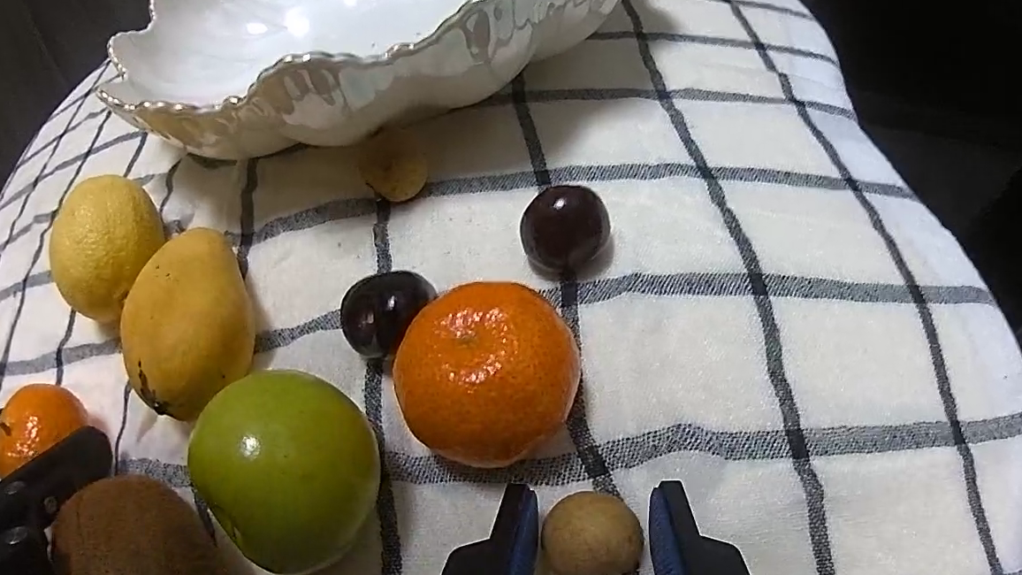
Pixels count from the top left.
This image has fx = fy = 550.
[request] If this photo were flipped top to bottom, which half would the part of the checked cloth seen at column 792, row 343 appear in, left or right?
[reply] right
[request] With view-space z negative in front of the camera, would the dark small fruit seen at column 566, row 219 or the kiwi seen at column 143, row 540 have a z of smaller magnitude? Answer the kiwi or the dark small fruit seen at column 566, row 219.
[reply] the kiwi
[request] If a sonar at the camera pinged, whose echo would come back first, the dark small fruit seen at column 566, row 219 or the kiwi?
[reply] the kiwi
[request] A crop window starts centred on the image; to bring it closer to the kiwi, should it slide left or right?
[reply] left
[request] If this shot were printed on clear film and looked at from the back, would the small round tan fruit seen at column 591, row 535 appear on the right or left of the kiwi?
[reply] left
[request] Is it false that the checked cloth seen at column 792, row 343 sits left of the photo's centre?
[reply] yes
